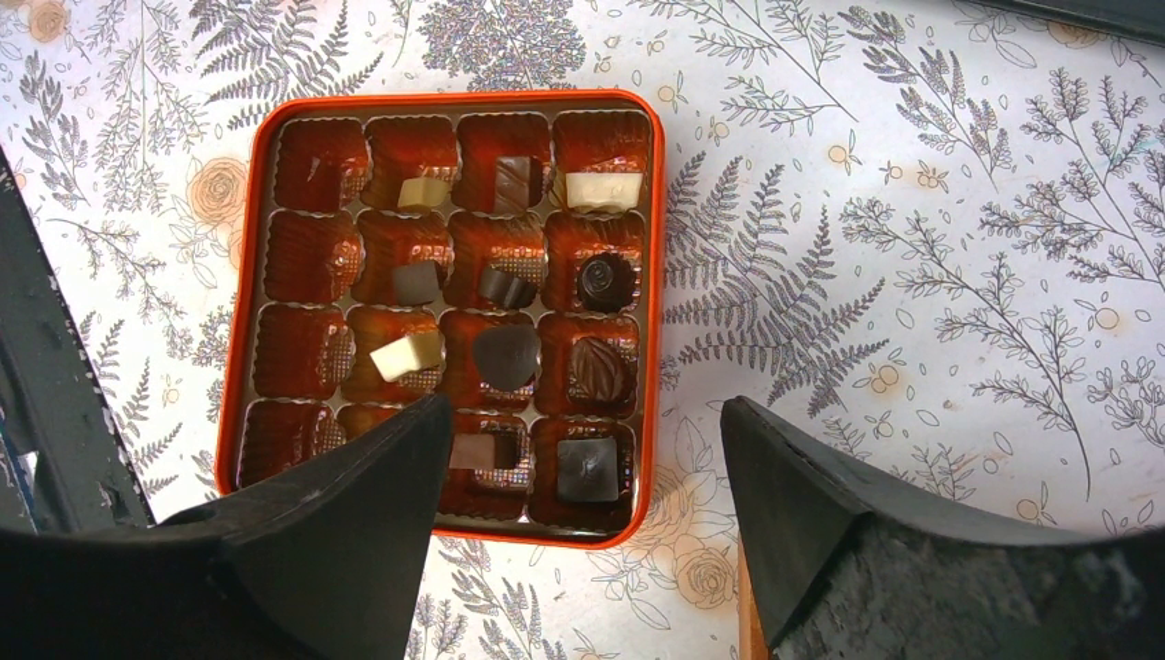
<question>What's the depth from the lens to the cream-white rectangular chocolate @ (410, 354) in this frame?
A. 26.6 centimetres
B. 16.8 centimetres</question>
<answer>A</answer>
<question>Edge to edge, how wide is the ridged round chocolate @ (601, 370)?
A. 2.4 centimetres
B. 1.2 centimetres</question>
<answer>A</answer>
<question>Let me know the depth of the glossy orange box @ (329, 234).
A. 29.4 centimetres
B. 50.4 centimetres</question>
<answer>A</answer>
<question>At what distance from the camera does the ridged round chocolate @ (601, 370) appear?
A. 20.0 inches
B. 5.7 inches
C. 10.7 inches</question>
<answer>C</answer>
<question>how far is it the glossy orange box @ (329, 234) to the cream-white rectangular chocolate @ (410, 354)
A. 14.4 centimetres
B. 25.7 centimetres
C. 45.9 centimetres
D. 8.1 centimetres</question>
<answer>D</answer>
